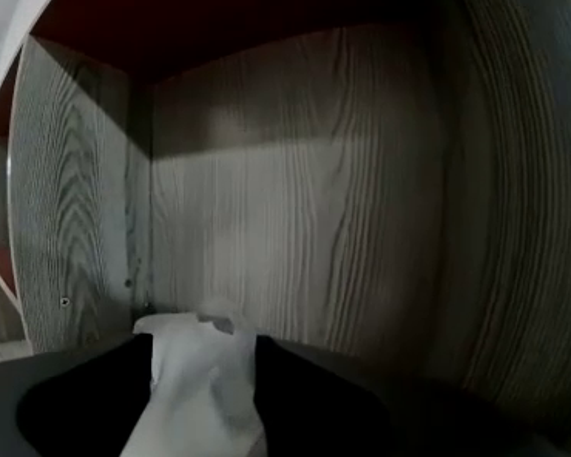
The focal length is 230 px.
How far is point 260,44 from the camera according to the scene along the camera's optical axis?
164 mm

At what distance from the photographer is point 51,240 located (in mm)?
112

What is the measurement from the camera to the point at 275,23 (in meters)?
0.142

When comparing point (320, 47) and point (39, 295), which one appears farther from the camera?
point (320, 47)

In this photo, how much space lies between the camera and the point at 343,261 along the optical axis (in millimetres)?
169

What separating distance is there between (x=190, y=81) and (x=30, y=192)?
17.2 cm

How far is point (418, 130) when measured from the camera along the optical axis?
147 mm

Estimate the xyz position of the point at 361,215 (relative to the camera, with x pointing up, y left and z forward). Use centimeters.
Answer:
(0.9, -5.2, 16.3)

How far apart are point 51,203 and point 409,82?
0.878 ft

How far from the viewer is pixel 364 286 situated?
166 mm

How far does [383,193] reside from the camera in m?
0.158

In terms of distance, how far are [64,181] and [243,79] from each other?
0.550 feet

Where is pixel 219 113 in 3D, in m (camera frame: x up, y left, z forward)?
(0.100, 0.052, 0.182)

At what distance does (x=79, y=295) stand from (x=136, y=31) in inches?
8.58

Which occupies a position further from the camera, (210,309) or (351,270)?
(210,309)

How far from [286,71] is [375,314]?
0.624 ft

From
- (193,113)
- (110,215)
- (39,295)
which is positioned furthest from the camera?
(193,113)

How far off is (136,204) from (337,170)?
0.181 metres

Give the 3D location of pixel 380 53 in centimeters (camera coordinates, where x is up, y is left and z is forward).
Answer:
(12.1, -7.5, 14.7)

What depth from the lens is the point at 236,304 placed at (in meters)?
0.194

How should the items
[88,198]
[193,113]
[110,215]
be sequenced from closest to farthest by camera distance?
[88,198] < [110,215] < [193,113]

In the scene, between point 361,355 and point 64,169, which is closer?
point 64,169

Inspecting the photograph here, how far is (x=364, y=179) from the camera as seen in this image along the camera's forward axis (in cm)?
16.0
